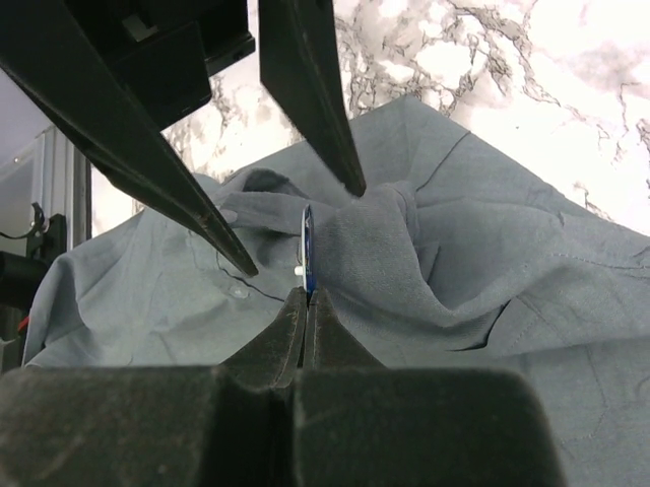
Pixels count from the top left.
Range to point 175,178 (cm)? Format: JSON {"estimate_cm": 13}
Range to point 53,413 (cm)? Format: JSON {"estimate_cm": 3}
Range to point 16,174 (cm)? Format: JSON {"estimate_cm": 64}
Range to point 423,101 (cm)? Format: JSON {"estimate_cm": 34}
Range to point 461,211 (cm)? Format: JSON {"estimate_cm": 28}
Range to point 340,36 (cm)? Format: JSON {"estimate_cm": 42}
